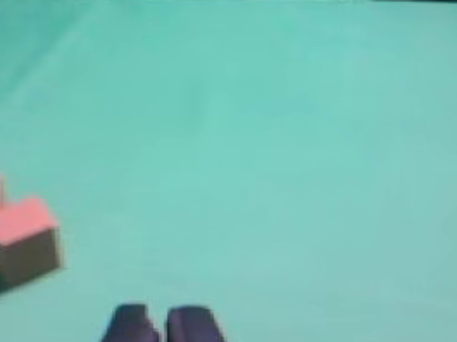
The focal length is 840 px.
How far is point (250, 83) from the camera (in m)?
0.58
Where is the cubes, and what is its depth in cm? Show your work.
Location: (21, 240)
Edge pixels: (11, 202), (38, 277)
Size in the image = sqrt((38 - 11)^2 + (277 - 202)^2) = 80 px
True size ≈ 4.0 cm
Depth = focal length * true size / size in the image = 840 * 4.0 / 80 = 42.0 cm
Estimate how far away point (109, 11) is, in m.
0.72
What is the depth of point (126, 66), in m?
0.62
